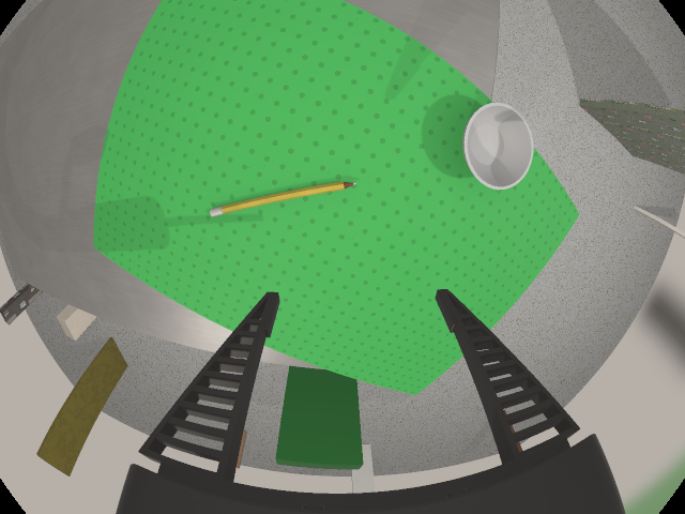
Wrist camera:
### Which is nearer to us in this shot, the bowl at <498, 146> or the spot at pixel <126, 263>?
bowl at <498, 146>

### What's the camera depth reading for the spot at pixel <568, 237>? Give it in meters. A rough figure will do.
1.21

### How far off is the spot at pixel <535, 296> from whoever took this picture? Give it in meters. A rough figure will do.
1.41

